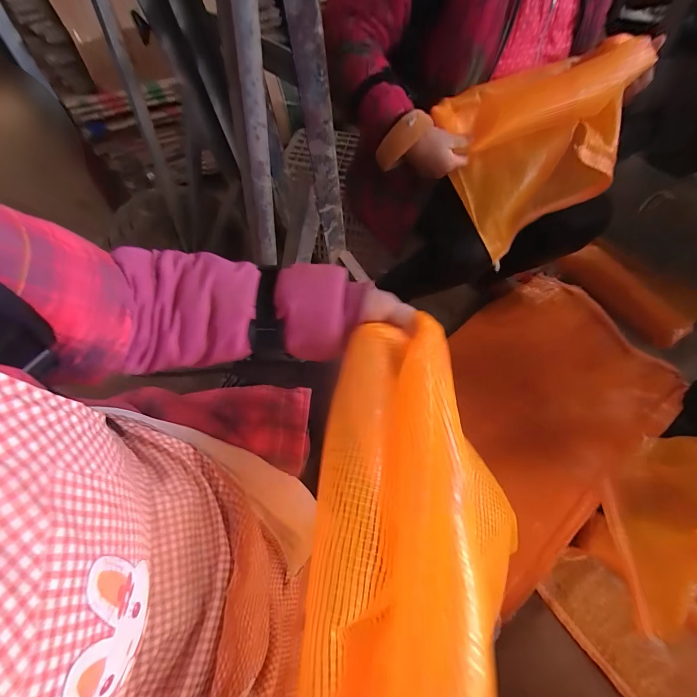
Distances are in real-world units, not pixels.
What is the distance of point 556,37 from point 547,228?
340 millimetres

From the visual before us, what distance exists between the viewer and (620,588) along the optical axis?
2.240 ft

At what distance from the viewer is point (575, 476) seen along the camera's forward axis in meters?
0.720

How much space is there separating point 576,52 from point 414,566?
93.9 cm

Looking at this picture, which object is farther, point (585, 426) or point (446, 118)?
point (585, 426)

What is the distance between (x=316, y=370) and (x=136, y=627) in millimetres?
276

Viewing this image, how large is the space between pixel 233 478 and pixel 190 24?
0.626m

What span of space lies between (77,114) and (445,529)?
1.351 m

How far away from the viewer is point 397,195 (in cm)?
74.1

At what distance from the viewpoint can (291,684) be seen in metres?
0.394

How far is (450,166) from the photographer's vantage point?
61.2 centimetres

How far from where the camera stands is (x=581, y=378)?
896mm

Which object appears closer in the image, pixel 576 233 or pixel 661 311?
pixel 576 233

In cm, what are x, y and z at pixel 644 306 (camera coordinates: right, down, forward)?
(93.1, -13.4, 106.1)

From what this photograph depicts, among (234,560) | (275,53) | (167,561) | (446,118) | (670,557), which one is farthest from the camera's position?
(446,118)

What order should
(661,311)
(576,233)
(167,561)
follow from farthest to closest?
(661,311) > (576,233) > (167,561)

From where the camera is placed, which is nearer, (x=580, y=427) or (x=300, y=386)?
(x=300, y=386)

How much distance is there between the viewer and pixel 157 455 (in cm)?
33.0

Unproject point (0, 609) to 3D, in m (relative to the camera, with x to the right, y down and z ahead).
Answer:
(-0.122, 0.092, 0.118)

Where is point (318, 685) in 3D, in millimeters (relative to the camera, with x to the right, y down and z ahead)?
(-17, 187, 186)

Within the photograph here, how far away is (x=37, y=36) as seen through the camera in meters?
0.834

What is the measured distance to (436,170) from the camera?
24.25 inches

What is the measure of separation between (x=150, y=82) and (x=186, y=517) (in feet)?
4.116
